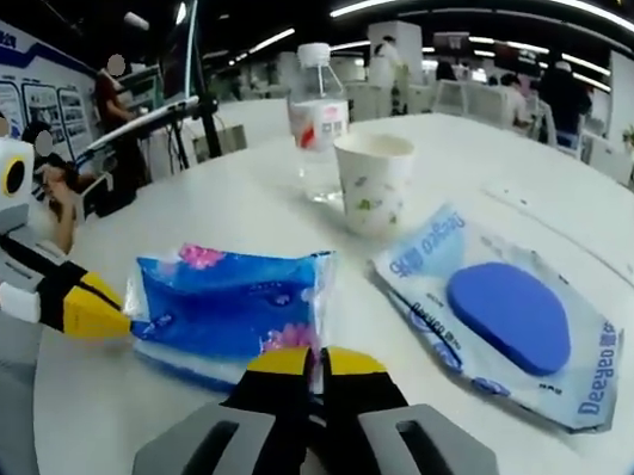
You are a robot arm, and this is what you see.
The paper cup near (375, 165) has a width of 5.6 centimeters.
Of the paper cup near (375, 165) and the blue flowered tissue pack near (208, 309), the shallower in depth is the blue flowered tissue pack.
